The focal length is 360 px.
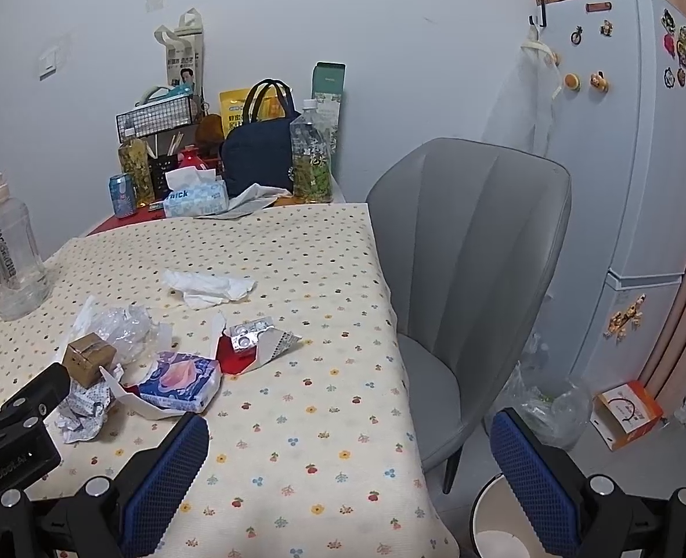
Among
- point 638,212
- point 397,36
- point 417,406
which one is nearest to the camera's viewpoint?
point 417,406

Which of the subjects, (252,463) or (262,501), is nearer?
(262,501)

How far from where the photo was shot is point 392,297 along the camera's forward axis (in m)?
0.824

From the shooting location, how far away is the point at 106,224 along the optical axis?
0.789m

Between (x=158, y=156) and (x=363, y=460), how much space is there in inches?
40.22

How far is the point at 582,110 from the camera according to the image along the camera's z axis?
820 millimetres

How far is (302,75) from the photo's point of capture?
39.27 inches

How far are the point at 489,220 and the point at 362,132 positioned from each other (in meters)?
0.632

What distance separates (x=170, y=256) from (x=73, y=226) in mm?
962

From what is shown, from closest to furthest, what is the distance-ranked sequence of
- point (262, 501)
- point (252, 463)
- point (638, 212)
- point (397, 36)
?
point (262, 501), point (252, 463), point (638, 212), point (397, 36)

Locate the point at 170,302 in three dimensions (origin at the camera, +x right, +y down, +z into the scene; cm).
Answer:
(-21.8, 2.6, 41.4)

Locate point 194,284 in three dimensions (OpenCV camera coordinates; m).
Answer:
(-0.176, 0.005, 0.399)

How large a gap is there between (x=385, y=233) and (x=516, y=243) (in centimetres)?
31.2

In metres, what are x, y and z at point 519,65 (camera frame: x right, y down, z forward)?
(0.610, -0.768, 0.978)

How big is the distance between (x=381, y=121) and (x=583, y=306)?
0.884m

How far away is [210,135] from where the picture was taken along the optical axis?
989 millimetres

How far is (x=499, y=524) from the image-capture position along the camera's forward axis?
1.888 ft

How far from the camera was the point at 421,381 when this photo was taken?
2.278ft

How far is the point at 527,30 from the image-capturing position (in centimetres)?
93.0

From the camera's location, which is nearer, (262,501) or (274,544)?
(274,544)

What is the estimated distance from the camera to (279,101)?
839mm

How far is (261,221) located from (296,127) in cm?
22.0

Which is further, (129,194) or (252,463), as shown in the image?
(129,194)
